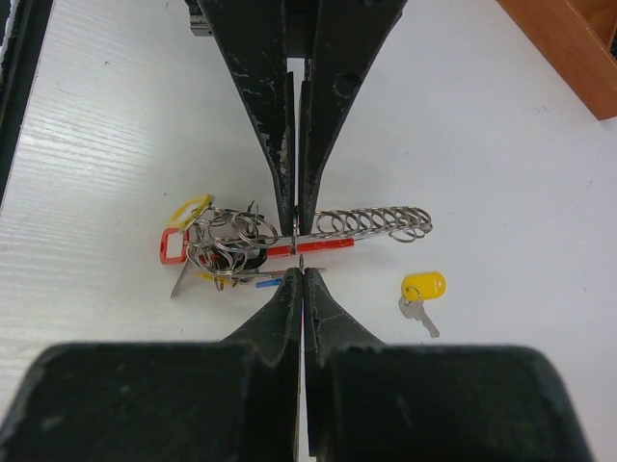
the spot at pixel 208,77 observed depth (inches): 10.1
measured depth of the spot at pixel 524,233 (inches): 15.3
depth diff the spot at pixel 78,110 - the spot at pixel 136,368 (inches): 7.4
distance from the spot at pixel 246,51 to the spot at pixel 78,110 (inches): 6.7
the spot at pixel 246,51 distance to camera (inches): 4.0
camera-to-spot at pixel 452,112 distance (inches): 14.0
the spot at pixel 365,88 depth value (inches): 12.3
